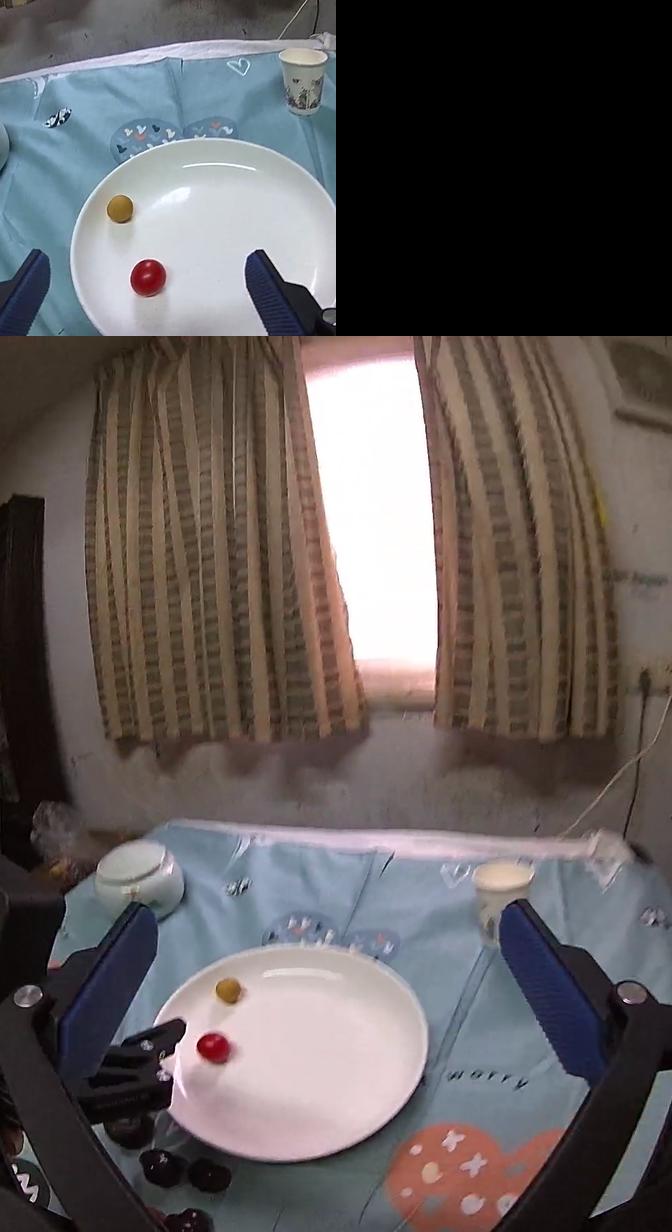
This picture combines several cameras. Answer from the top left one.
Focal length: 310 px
Jaw opening for the red cherry tomato near (147,277)?
=> 3 cm
Between the desk near (96,132) and the small yellow fruit near (120,209), how far is it?
=> 15 cm
Could you figure out which of the paper cup near (303,80) and the white plate near (249,331) is farther away?
=> the paper cup
